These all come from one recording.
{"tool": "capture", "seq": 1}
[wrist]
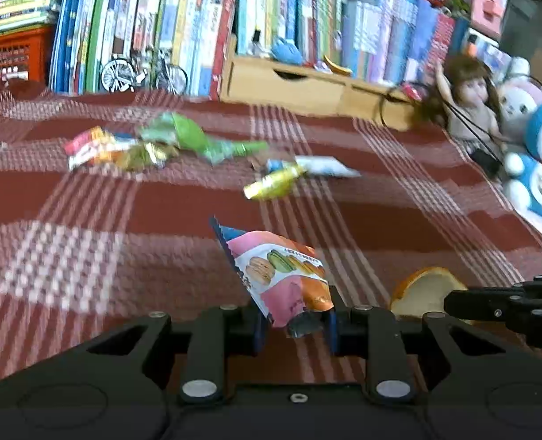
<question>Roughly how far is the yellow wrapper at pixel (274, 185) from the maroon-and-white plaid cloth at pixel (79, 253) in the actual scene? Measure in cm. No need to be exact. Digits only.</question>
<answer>20</answer>
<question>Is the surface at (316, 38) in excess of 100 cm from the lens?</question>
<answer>No</answer>
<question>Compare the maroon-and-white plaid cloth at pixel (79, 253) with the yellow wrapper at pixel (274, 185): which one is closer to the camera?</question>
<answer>maroon-and-white plaid cloth</answer>
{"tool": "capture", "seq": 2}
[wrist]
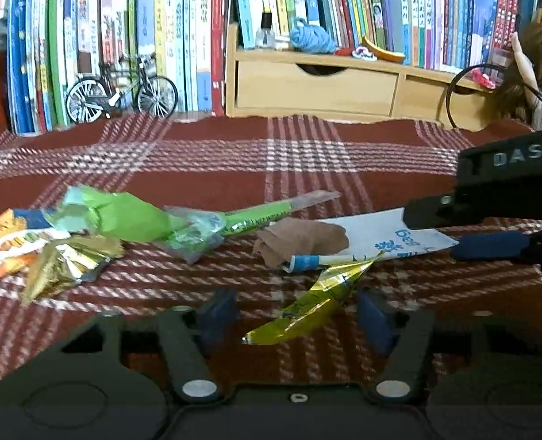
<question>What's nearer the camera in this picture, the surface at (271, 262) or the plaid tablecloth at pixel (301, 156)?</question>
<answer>surface at (271, 262)</answer>
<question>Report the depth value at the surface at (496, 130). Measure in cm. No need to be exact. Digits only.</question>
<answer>41</answer>
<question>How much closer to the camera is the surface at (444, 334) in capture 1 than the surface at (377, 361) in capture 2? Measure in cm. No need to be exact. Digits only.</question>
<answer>7</answer>
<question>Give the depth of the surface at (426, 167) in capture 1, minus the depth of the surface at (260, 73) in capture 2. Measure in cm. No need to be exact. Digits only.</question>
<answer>8</answer>
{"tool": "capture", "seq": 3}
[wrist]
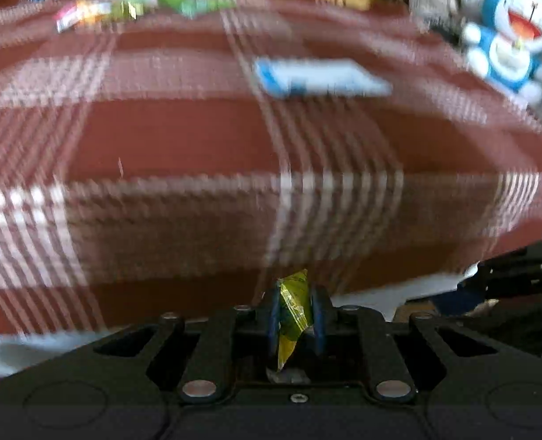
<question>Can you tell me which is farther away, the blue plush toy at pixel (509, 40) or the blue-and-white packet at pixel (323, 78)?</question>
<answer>blue plush toy</answer>
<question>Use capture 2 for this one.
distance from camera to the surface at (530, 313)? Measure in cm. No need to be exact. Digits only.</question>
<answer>16</answer>
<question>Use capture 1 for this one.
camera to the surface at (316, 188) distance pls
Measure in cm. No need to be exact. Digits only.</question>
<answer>37</answer>
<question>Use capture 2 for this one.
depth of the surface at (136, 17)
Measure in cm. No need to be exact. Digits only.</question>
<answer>39</answer>
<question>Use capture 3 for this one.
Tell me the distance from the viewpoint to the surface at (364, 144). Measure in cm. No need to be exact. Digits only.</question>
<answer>22</answer>
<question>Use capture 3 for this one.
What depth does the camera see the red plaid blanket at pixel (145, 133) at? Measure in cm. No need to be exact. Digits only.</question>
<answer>18</answer>
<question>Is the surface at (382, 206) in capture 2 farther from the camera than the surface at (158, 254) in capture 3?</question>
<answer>Yes</answer>
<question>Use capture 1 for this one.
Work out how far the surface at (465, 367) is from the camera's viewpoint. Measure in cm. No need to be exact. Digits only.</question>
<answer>6</answer>
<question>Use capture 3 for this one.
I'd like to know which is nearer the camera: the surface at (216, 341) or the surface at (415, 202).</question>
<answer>surface at (216, 341)</answer>
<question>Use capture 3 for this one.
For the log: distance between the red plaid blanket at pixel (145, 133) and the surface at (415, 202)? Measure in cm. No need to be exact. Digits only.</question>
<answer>19</answer>
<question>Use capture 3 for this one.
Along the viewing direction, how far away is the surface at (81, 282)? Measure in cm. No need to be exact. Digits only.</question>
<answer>19</answer>
